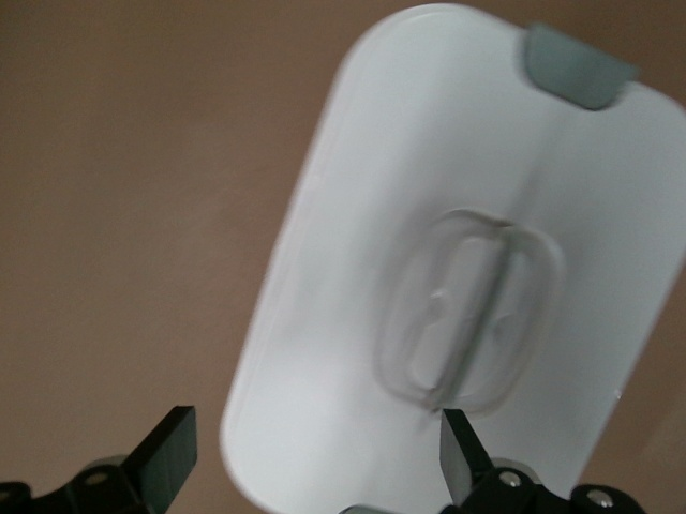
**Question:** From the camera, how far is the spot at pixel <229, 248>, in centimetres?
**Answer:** about 36.3 centimetres

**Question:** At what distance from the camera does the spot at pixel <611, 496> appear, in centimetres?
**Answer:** about 9.5 centimetres

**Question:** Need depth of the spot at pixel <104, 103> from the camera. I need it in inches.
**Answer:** about 13.1 inches

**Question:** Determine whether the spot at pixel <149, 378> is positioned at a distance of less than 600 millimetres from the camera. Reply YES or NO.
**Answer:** YES

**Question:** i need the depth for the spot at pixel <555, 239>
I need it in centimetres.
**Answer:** about 25.5 centimetres

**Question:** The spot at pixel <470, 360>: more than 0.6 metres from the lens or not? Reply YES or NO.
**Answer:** NO

